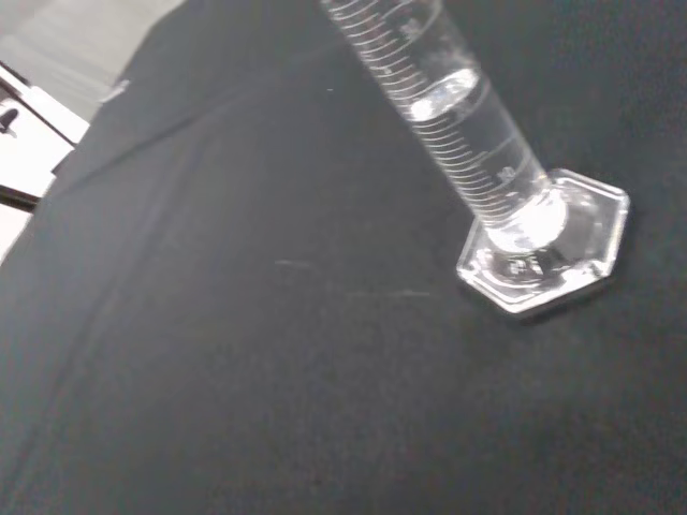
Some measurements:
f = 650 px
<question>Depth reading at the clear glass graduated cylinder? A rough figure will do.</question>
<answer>18 cm.</answer>
